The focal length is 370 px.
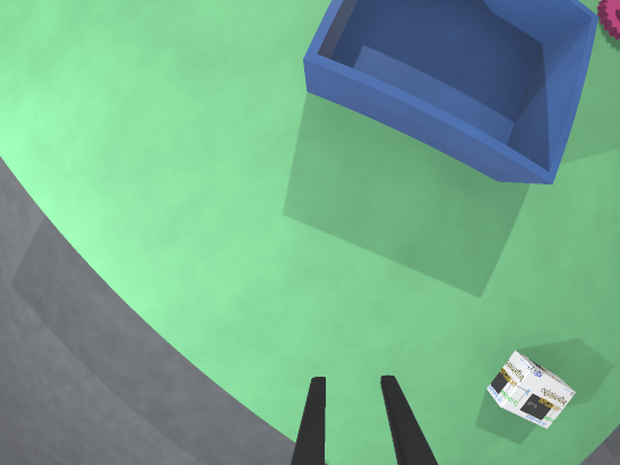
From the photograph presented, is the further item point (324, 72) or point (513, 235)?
point (513, 235)

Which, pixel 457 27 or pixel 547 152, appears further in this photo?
pixel 457 27

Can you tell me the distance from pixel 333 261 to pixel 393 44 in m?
0.156

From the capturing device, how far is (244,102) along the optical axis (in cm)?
23.8

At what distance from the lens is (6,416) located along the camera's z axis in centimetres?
103.6

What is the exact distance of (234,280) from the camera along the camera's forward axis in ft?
0.838

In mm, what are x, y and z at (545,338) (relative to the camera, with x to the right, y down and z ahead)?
(198, 88, 258)

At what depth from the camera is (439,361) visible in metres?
0.262

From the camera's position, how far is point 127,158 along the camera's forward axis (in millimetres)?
244

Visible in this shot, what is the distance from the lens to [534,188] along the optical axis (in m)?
0.241

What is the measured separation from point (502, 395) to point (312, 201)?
20.8 centimetres

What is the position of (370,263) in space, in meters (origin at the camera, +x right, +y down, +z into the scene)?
(0.042, 0.021, 0.252)

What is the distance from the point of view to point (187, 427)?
99.7 centimetres

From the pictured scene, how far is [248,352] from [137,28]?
0.849 feet

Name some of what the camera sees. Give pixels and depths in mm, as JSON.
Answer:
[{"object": "box", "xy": [530, 390], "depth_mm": 233}, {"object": "bin", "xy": [459, 65], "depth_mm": 227}]

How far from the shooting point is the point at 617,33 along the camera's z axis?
209 millimetres

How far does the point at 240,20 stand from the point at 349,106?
0.100 m

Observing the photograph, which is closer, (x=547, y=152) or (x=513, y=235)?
(x=547, y=152)
